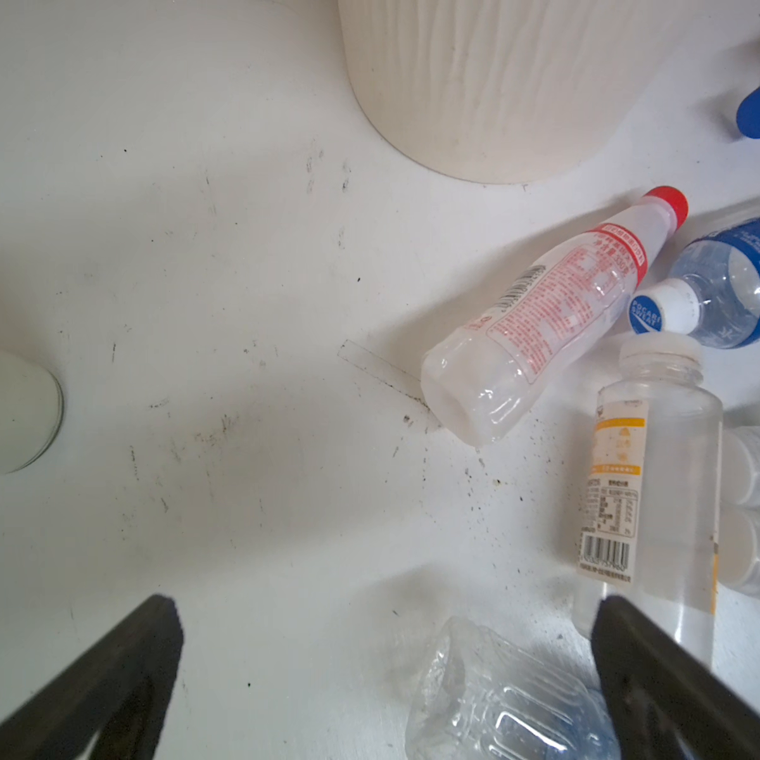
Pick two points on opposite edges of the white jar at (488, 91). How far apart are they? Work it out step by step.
Physical span: about 17.9 cm
Endpoints: (354, 91), (640, 91)
Span in pixels = 640 - 354 = 286 px
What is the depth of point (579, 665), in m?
0.226
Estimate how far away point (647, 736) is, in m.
0.079
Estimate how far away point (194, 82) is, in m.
0.317
